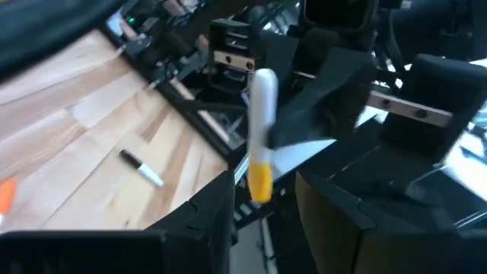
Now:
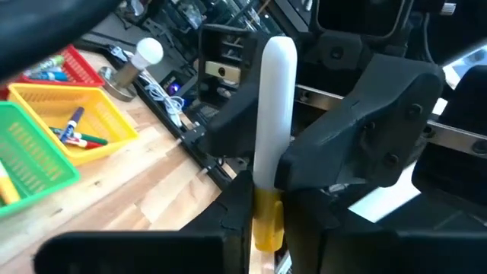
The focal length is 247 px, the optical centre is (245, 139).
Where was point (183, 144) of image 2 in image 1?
[124, 54]
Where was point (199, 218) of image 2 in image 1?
on the gripper
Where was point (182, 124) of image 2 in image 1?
[122, 32]
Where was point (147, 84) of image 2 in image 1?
out of view
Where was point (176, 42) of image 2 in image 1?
out of view
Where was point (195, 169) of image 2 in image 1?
[142, 82]
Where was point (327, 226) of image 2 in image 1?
on the gripper
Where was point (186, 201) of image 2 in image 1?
[131, 112]
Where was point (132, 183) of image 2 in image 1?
[59, 87]
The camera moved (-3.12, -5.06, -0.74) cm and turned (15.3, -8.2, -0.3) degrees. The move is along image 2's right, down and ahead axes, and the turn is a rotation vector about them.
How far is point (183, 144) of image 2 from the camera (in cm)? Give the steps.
Same point in image 1: (124, 54)
Lens distortion: small
With the camera's turn undone = (124, 54) rotated by (-15.3, 8.2, 0.3) degrees = (170, 125)
Disparity in y = 125 - 144 = -19 px
Pixels from centre = 125 - 139 = -14 px
Depth = (focal length × move down - pixels from centre × move ahead) / disparity = (247 × (-5.06) - (-14) × (-0.74)) / (-19) = (-1249.82 - 10.36) / (-19) = -1260.18 / (-19) = 66.3 cm
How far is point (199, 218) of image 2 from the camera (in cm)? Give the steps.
Same point in image 1: it moves with the camera, so can't triangulate
Depth ≈ 6.4 cm
